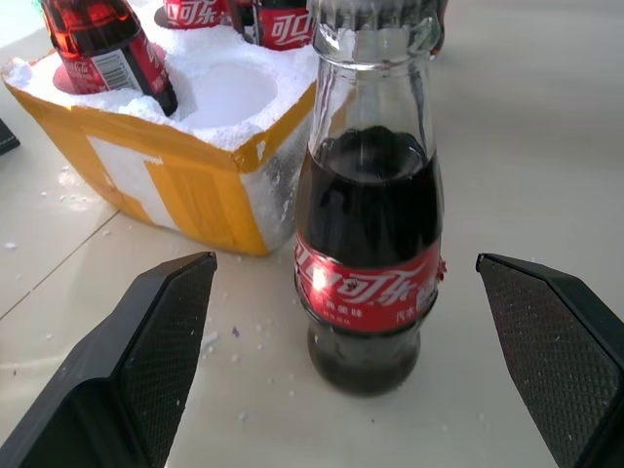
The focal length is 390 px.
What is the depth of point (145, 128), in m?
0.185
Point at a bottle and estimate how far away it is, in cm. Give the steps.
Location: (102, 46)
Opposite edges: (69, 75), (147, 37)
Size in the image = √((147 - 69)² + (75 - 37)²) = 87 px
True size ≈ 4.7 cm
Distance from the camera = focal length × true size / size in the image = 390 × 4.7 / 87 = 21.1 cm
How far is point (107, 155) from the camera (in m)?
0.220
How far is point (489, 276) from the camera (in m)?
0.098
